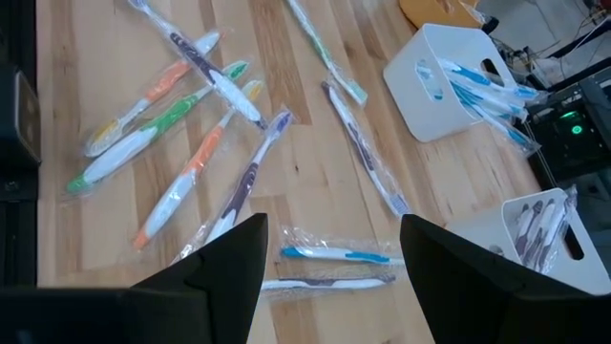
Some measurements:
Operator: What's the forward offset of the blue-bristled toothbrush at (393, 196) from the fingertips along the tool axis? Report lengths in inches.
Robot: 9.3 inches
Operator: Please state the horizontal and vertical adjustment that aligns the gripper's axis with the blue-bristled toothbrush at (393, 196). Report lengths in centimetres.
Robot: 9.2 centimetres to the right / 9.8 centimetres down
